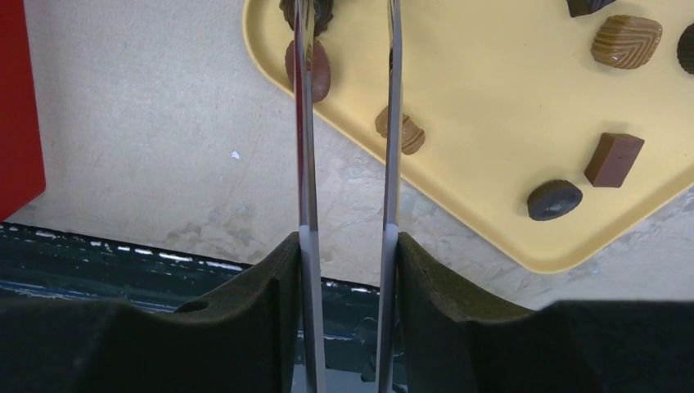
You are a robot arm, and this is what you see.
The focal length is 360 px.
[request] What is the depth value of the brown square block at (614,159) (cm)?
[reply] Estimated at 23.4 centimeters.
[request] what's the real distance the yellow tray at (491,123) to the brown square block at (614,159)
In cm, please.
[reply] I'd say 8.5 centimeters.
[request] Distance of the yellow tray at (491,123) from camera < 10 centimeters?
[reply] no
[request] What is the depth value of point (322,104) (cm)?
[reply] Somewhere near 22.1 centimeters.
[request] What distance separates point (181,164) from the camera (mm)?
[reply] It's roughly 245 millimeters from the lens.
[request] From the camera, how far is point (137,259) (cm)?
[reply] Point (137,259) sits about 28.4 centimeters away.
